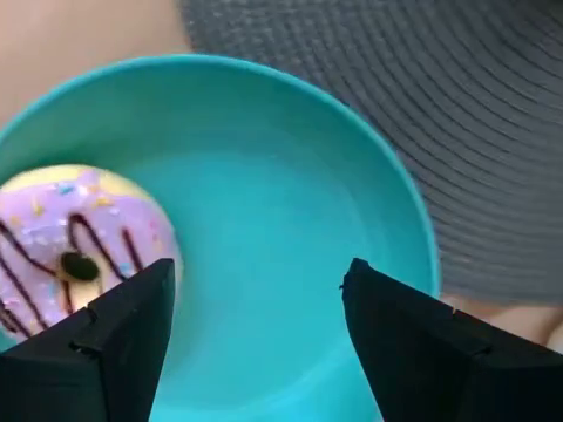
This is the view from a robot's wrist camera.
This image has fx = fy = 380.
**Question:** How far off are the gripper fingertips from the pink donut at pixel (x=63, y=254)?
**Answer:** 73mm

